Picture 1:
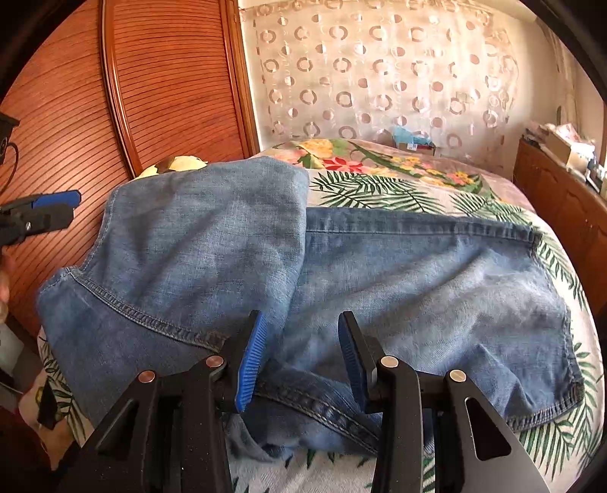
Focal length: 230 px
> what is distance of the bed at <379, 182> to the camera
Around 33 centimeters
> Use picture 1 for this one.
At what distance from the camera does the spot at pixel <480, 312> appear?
Around 14 centimeters
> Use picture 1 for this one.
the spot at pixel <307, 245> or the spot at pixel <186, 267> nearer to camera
The spot at pixel <186, 267>
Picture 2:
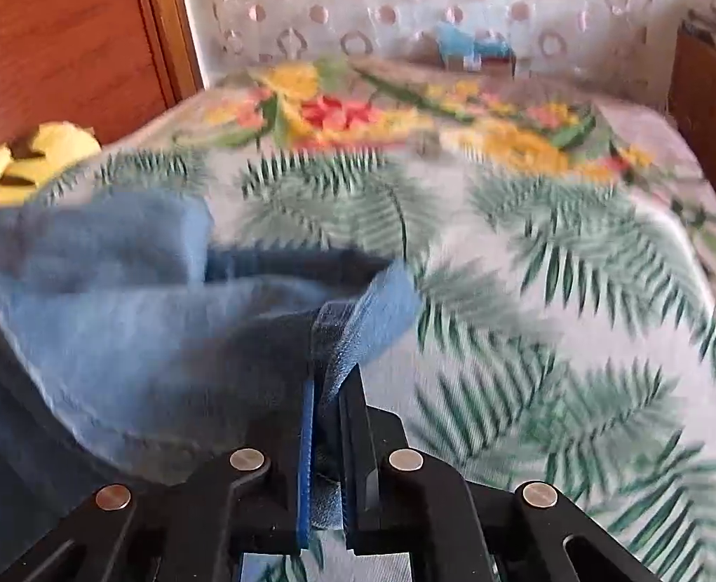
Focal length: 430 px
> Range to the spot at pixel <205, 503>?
Around 7 centimeters
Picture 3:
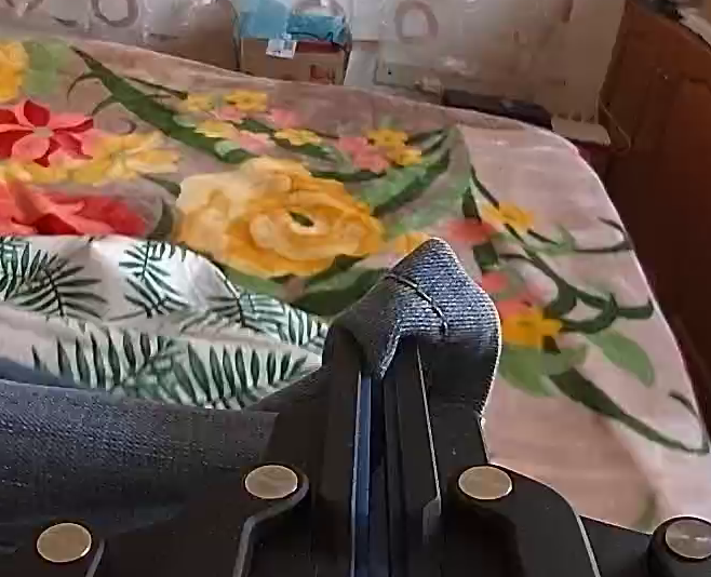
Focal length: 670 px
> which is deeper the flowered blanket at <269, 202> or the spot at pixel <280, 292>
The flowered blanket at <269, 202>
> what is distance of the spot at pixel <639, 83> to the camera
Around 171 centimeters
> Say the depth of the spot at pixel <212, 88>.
Around 123 centimeters
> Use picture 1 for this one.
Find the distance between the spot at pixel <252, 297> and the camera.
Around 16 centimeters
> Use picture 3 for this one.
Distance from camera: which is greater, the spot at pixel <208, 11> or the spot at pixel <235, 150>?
The spot at pixel <208, 11>
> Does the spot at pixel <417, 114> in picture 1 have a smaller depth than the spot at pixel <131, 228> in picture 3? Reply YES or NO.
NO
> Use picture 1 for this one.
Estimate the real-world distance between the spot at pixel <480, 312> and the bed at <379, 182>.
Around 25 centimeters
